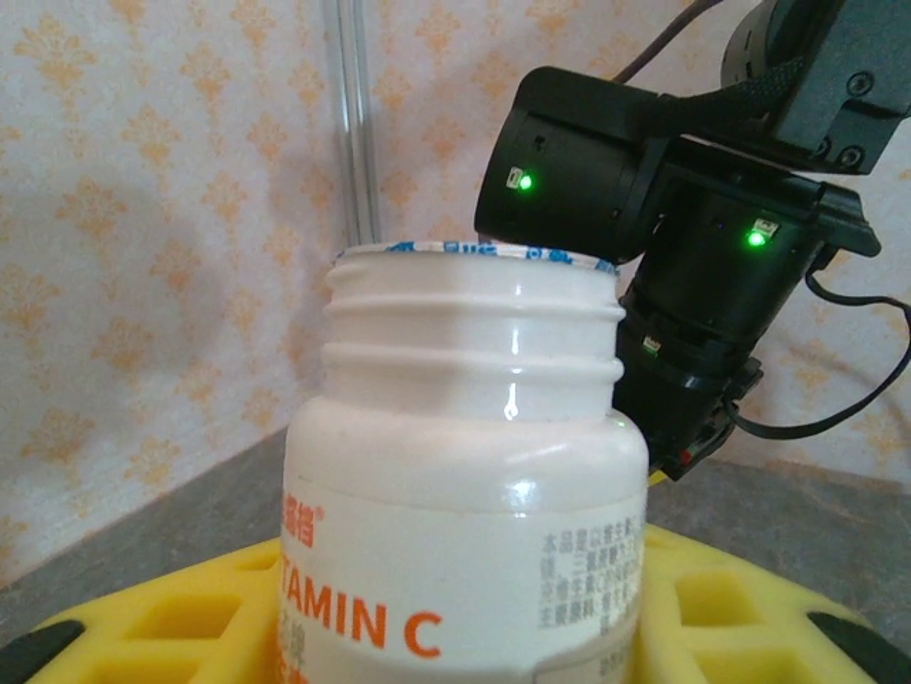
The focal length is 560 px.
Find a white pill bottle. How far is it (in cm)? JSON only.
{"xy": [466, 473], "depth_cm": 5.4}
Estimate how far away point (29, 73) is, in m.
0.437
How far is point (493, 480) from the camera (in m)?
0.054
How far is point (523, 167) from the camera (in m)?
0.207
